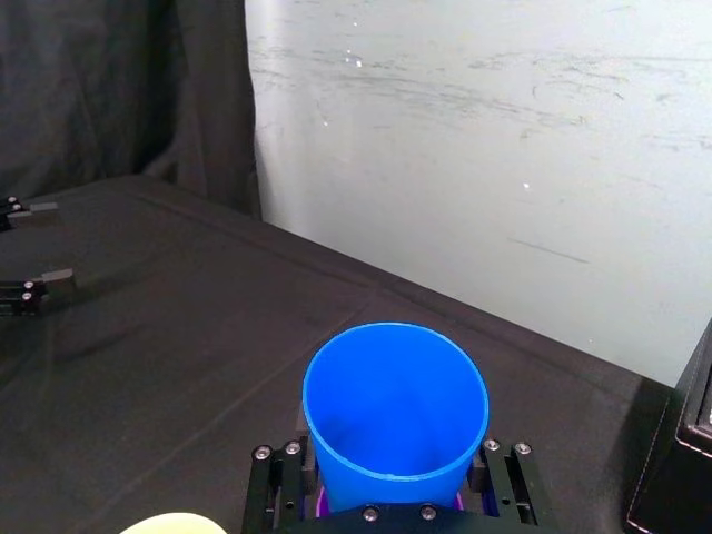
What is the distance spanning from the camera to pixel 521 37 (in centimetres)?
55.7

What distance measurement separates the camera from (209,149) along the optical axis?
0.817 meters

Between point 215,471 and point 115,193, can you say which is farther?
point 115,193

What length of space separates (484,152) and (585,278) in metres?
0.235

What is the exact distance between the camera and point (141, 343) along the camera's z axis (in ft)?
1.330

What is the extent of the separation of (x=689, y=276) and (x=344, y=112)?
58.9 cm

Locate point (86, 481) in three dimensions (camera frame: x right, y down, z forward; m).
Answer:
(-0.182, 0.138, 0.288)

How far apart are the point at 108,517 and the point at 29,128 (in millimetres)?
644

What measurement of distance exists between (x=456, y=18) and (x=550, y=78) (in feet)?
0.517

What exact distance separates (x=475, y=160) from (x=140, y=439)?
1.858 ft

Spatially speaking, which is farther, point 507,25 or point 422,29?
point 422,29

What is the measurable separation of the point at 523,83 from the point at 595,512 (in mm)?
511

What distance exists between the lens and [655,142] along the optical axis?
50.7cm

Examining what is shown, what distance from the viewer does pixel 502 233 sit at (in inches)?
26.99

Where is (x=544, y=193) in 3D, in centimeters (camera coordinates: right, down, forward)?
(26.1, -11.5, 61.7)

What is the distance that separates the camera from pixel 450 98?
0.653 metres

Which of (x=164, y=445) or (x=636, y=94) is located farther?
(x=636, y=94)

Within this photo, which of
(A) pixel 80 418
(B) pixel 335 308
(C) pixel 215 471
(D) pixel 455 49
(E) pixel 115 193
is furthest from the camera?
(E) pixel 115 193

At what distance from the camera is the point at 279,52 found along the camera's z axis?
84.2 cm

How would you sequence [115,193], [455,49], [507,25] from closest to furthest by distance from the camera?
1. [507,25]
2. [455,49]
3. [115,193]

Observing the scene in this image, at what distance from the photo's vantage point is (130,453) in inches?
12.06

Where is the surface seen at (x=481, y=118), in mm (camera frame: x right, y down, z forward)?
(176, -226, 634)

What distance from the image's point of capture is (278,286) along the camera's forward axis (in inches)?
19.11
